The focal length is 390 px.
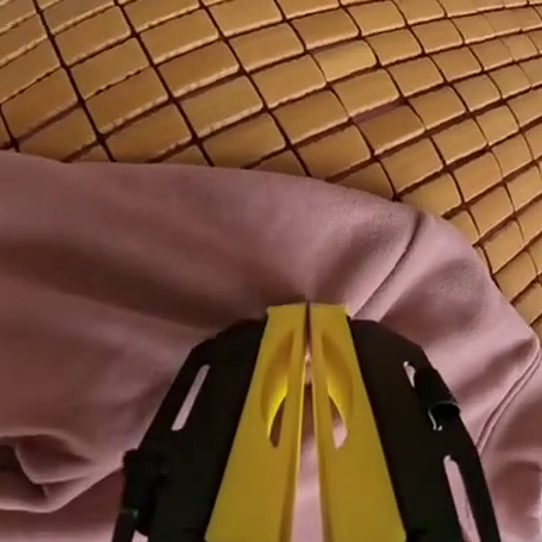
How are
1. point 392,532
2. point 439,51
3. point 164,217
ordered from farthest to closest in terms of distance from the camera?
point 439,51
point 164,217
point 392,532

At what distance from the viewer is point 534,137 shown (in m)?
0.226

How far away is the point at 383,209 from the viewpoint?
17.9 centimetres

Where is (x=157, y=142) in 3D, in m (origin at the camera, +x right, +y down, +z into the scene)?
(-0.053, -0.060, 0.175)

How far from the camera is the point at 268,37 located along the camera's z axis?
19.1 cm

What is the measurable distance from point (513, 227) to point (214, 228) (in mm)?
183

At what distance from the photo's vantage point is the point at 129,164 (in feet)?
0.511

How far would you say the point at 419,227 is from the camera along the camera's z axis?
0.597 feet

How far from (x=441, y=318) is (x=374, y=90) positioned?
0.129 meters

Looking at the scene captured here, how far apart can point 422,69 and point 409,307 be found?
146 millimetres

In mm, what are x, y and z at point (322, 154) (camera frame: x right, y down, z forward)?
(25, -58, 190)

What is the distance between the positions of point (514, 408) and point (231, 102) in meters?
0.226

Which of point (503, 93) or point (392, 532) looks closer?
point (392, 532)

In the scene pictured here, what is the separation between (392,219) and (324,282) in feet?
0.152

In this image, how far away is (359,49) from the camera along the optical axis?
0.663ft

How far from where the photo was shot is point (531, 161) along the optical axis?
0.223 m

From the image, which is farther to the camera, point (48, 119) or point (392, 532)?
point (48, 119)

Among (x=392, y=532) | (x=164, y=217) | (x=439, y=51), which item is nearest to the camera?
(x=392, y=532)

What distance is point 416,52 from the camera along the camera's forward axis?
0.693ft

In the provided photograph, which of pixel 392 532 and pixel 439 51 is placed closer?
pixel 392 532

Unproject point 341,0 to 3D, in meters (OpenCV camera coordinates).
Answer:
(0.038, -0.163, 0.203)

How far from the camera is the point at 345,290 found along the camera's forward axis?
170mm

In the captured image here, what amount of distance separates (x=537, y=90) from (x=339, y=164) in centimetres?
18.4
